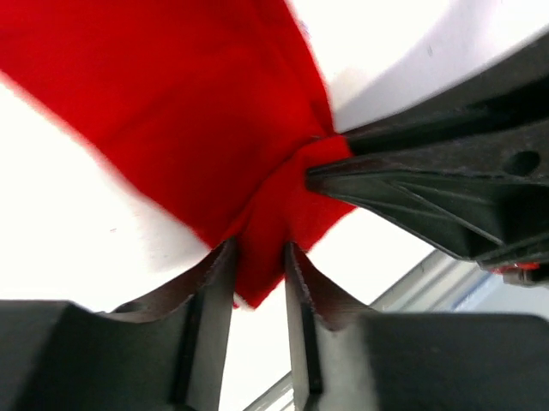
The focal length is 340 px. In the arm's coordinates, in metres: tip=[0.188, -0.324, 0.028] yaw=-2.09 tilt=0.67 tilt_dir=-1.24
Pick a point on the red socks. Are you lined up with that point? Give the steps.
Red socks: pixel (214, 128)
Spot straight below the gripper: (259, 247)
Gap right in the picture ≈ -0.013 m
Gap up in the picture ≈ 0.050 m
Picture right, in the arm's axes = (cos(yaw), sin(yaw)) = (cos(-2.09), sin(-2.09)) = (-0.496, -0.868)
Picture up, in the arm's axes = (-sin(yaw), cos(yaw)) = (0.868, -0.496)
Move = gap right × picture right + gap up × picture up = -0.013 × (-0.496, -0.868) + 0.050 × (0.868, -0.496) = (0.050, -0.014) m
Target = tip + move = (0.188, -0.324) + (0.050, -0.014) = (0.238, -0.338) m
Distance to move = √(0.050² + (-0.014)²) = 0.052 m
Lined up (within 0.02 m)? 0.052 ≥ 0.02, so no
